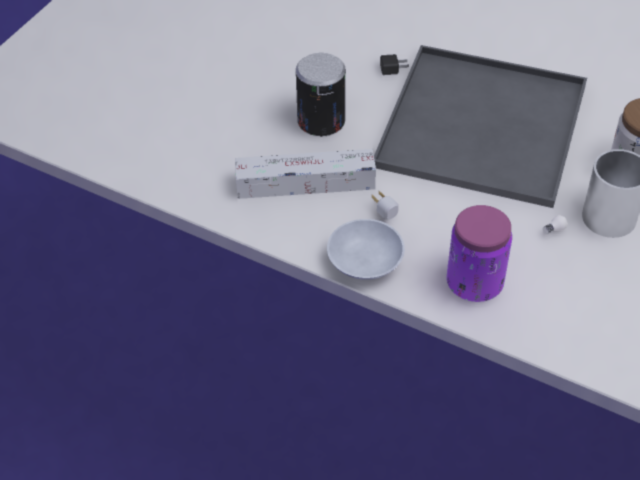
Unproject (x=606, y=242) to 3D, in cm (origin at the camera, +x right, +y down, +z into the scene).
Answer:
(40.0, 0.3, 155.7)

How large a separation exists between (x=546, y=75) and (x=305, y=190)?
457 millimetres

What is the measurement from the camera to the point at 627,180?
157.1 cm

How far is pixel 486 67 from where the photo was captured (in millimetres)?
1801

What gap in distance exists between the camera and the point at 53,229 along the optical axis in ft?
8.923

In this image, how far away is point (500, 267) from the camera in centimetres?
144.2

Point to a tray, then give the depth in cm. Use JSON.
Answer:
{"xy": [483, 125], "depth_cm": 171.2}

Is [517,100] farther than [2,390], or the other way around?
[2,390]

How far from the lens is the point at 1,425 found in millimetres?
2357

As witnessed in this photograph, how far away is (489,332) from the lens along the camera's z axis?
145.8cm

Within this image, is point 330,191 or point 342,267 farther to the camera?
point 330,191

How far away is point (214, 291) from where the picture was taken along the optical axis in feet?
8.487

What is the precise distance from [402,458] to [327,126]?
0.884 m

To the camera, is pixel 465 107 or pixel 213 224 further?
pixel 465 107

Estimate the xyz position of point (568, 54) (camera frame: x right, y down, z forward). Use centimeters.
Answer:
(40.6, -30.3, 182.4)

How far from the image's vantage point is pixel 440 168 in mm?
1652

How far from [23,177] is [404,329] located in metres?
1.063

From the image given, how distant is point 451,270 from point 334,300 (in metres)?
1.105

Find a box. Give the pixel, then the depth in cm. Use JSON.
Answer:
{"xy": [305, 173], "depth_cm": 159.4}
